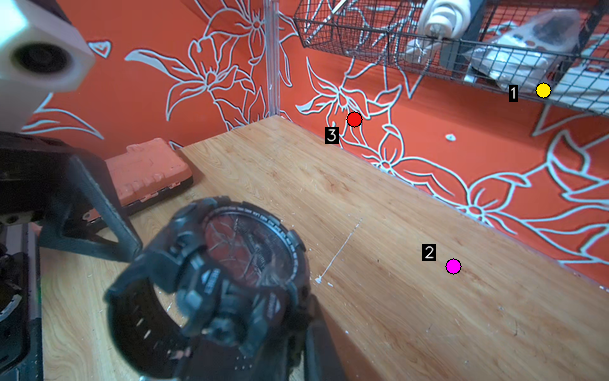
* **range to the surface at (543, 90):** 10.4 inches
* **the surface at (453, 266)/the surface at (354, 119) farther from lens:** the surface at (354, 119)
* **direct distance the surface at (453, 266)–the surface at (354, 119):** 17.5 inches
